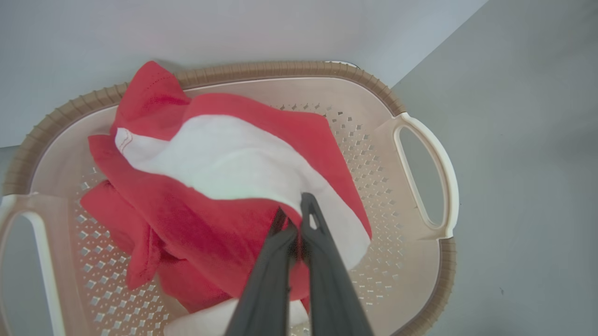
Quick one: depth of pixel (215, 85), in m? Roughly is fine. Digits only. 0.17
Compute the depth of pixel (108, 108) in camera coordinates. (Unit: m) Roughly is fine. Digits only. 0.15
If you measured from the camera, would pixel (366, 159) or pixel (252, 72) be closer? pixel (252, 72)
From this vantage point, how far off is pixel (263, 88), in m? Roughly is fine. Digits only. 0.18
the depth at pixel (388, 310), in m? Roughly is fine. Digits only. 0.20
Is it more than 0.4 m from the camera to pixel (287, 87)? (Y/N) N
